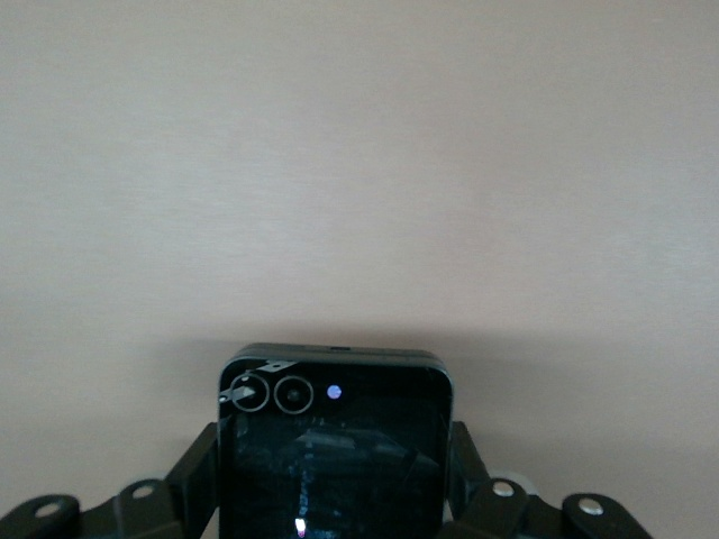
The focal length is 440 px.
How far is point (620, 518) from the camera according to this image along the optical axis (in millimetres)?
97

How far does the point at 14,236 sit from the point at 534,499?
212 millimetres

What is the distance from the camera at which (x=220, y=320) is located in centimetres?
18.3

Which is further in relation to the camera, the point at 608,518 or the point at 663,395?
the point at 663,395

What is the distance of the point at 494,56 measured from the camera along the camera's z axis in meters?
0.19

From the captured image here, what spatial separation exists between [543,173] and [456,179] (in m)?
0.04

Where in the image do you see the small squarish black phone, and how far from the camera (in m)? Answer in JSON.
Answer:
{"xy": [335, 450], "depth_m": 0.130}

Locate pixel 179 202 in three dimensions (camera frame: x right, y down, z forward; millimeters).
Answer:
(-77, -30, 181)

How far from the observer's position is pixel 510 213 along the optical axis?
0.19 m

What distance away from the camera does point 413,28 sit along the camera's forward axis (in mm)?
186

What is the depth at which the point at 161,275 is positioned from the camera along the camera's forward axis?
0.594ft

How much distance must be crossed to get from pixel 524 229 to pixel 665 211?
0.218 ft

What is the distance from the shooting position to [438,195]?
0.617ft

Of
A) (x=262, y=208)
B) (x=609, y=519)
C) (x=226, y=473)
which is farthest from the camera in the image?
(x=262, y=208)

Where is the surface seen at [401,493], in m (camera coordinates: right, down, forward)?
(0.012, 0.067, 0.132)

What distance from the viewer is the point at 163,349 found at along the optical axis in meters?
0.18

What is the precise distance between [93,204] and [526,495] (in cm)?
18.8

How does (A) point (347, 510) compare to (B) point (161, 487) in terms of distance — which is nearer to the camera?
(B) point (161, 487)
